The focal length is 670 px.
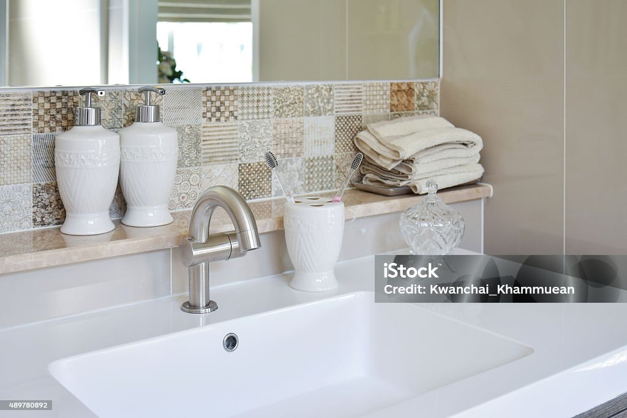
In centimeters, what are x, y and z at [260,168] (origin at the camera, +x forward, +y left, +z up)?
(138, 11, 8)

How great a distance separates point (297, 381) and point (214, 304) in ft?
0.62

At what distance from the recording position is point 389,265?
1.37 meters

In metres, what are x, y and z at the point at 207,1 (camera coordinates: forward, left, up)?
(1.27, 0.20, 0.39)

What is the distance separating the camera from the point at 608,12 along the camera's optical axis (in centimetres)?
128

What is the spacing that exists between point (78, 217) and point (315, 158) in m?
0.54

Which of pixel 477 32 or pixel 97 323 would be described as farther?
pixel 477 32

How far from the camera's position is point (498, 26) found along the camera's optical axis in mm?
1492

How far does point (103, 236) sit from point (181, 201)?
22cm

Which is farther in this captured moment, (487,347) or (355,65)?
(355,65)

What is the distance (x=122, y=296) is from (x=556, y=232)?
89 cm

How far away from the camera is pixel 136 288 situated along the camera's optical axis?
1123mm

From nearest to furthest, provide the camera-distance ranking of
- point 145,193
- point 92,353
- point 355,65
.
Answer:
point 92,353 → point 145,193 → point 355,65

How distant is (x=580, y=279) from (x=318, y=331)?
1.89 feet

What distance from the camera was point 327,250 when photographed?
119 cm

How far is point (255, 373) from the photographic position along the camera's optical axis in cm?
108

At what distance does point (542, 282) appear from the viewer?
1353 mm

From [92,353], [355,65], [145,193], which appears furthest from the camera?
[355,65]

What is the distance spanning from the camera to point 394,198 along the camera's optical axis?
1414mm

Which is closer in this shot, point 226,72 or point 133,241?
point 133,241

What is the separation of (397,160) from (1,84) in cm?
77

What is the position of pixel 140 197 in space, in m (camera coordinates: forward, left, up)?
(1.15, 0.30, 0.02)

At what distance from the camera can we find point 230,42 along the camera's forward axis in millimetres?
1290
